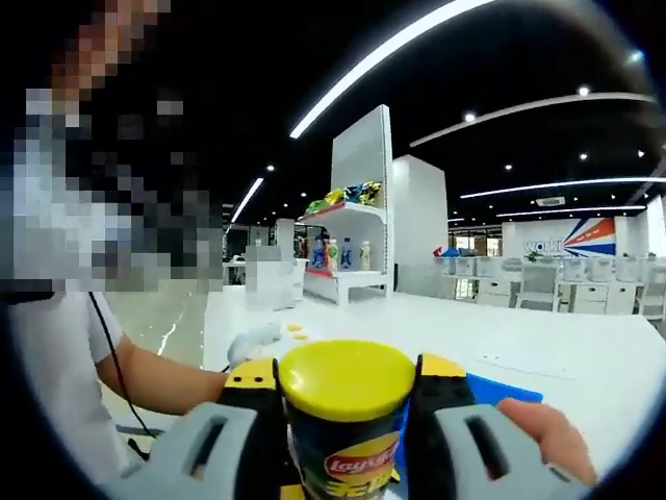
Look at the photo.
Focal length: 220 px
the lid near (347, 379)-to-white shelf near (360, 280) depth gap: 43.1 inches
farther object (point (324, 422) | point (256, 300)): Point (256, 300)
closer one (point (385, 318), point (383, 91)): Point (385, 318)
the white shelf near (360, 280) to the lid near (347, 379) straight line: 43.4 inches
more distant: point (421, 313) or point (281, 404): Point (421, 313)
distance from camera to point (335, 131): 116.0 inches
